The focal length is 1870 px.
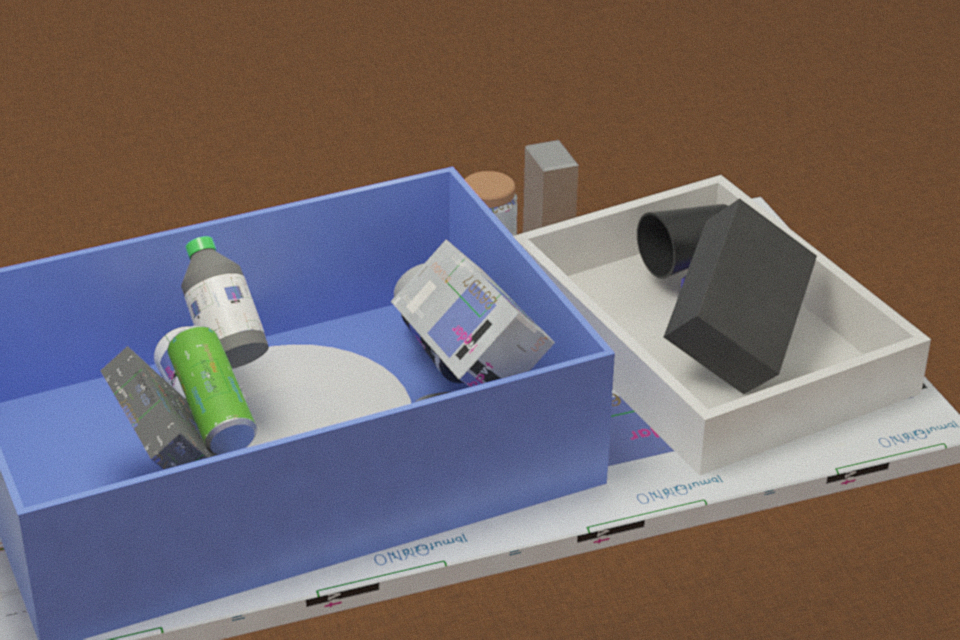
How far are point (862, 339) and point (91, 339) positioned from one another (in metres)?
0.873

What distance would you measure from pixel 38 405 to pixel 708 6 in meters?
3.318

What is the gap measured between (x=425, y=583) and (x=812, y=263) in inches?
23.81

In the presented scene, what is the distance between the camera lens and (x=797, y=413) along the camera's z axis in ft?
6.582

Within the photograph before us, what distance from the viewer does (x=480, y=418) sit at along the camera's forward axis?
183.8cm

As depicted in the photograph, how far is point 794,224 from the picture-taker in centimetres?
414.6

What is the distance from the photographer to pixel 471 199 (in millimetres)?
2114

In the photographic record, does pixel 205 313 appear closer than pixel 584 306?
Yes

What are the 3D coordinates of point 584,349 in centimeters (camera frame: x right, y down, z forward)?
(10.7, 3.0, 191.9)

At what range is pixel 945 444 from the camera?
2.025 metres

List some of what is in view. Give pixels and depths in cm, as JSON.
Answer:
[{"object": "cup", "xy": [672, 237], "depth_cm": 218.5}, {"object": "can", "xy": [211, 390], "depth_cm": 181.8}]

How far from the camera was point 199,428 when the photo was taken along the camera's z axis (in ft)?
5.953

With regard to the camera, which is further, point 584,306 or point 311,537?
point 584,306

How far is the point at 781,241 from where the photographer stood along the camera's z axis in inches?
83.47

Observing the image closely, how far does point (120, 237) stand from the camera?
4.080 meters

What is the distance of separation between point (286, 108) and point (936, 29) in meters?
1.741

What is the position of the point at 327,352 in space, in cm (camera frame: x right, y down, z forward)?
(-17.3, 3.7, 211.5)

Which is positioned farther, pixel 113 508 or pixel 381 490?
pixel 381 490
